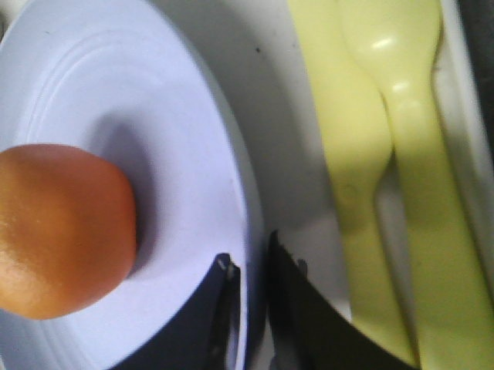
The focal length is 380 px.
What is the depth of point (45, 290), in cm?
12.7
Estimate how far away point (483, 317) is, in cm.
9.7
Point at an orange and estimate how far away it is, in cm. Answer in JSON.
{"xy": [67, 206], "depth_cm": 12.9}
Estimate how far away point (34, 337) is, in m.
0.20
